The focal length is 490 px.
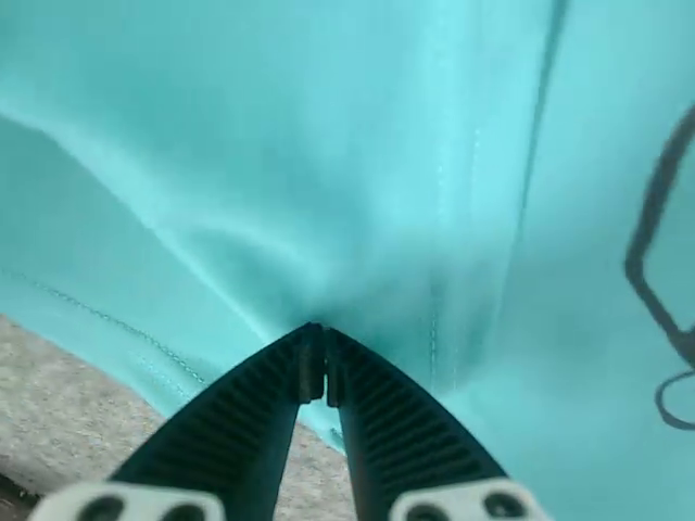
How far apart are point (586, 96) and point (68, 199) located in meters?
0.115

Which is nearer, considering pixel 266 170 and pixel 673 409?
pixel 266 170

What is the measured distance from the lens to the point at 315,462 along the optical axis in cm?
18.2

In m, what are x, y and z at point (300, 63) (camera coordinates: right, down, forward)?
(-0.011, -0.037, 0.092)

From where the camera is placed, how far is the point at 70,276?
0.131 m

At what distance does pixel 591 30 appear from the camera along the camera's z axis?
0.083 metres

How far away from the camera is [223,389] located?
100mm

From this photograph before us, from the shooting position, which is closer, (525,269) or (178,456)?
(178,456)

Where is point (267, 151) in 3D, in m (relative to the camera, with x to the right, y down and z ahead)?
(-0.019, -0.023, 0.104)

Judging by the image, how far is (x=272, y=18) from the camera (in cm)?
8.8

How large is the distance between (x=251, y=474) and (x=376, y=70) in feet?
0.246

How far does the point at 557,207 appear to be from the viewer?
0.337 feet

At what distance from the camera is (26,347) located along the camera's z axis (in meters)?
0.160

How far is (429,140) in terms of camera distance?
9.7cm

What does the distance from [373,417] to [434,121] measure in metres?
0.059

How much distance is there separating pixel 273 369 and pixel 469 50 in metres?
0.076

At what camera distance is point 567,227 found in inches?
4.14

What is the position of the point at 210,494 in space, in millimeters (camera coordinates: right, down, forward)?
(-23, 36, 77)

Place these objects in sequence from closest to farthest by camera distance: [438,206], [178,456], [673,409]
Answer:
[178,456], [438,206], [673,409]

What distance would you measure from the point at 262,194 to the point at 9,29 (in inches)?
2.26

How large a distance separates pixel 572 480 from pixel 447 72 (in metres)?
0.133

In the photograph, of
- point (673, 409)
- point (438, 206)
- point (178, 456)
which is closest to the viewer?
point (178, 456)

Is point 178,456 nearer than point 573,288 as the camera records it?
Yes
